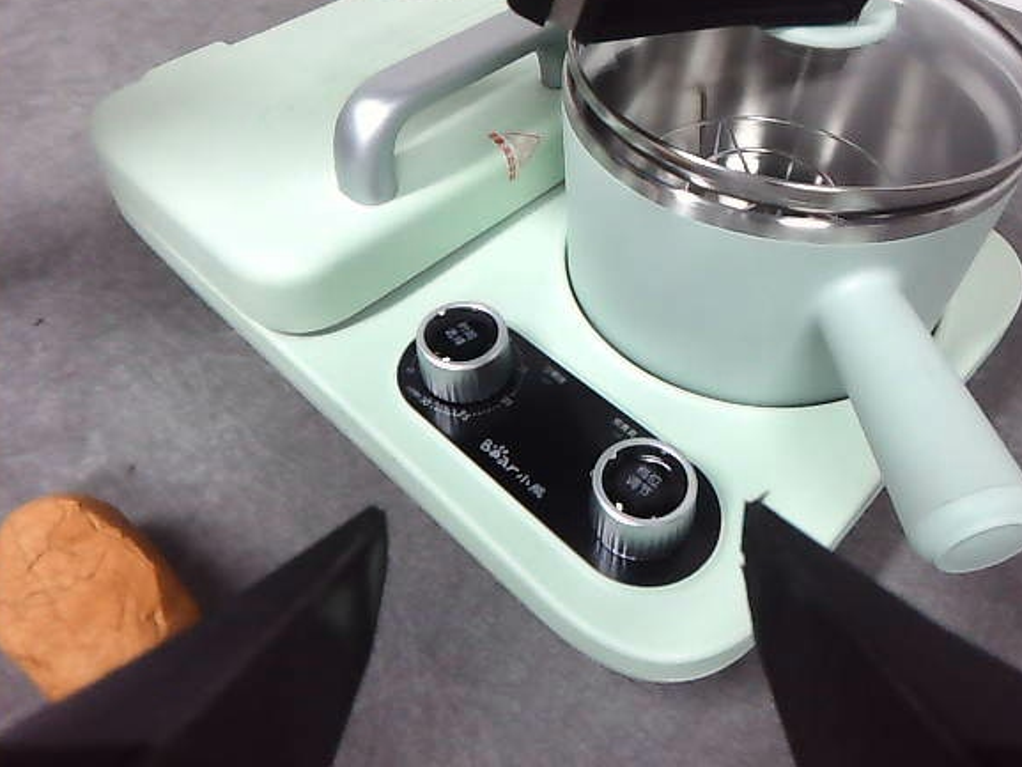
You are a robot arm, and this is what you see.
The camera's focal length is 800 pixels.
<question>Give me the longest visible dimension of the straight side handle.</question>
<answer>~8.7 centimeters</answer>
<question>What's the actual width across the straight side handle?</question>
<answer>~3.0 centimeters</answer>
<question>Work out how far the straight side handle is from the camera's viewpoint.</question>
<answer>~20.6 centimeters</answer>
